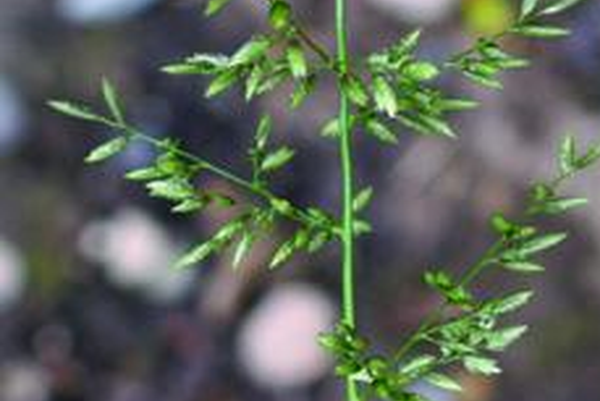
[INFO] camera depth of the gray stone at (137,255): 38 centimetres
